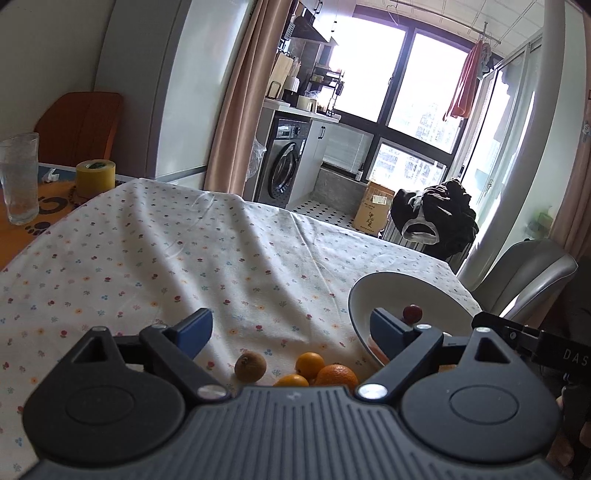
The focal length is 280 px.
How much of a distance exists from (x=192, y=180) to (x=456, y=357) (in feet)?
3.921

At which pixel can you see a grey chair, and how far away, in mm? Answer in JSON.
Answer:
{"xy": [524, 273], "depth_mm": 852}

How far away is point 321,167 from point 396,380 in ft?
9.547

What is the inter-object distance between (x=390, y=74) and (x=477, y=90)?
96.3 cm

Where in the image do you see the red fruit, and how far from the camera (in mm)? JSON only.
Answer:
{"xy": [412, 313], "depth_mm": 317}

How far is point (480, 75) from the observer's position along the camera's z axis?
1460 millimetres

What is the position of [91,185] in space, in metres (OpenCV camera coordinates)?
(-0.346, -0.105, 0.371)

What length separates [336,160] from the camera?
281.7 cm

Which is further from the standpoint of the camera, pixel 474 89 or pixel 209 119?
pixel 474 89

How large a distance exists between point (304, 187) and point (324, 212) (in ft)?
1.047

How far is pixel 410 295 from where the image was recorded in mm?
353

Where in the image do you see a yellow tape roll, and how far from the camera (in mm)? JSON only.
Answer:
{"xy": [95, 178], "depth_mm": 372}

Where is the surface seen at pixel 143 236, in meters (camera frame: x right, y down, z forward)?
(-0.194, -0.013, 0.320)

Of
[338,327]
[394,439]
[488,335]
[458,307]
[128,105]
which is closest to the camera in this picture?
[394,439]

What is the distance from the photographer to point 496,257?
1068 millimetres

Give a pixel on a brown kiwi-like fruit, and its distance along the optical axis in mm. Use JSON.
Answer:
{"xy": [250, 366], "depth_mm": 201}

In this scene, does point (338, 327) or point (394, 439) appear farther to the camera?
point (338, 327)

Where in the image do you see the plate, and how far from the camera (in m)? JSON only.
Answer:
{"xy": [391, 291], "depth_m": 0.348}

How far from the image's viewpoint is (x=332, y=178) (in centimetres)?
277.5

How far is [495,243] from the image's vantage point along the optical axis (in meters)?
1.054

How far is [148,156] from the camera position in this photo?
860 millimetres

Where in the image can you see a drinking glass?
(18, 177)

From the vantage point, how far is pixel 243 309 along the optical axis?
28.1 centimetres
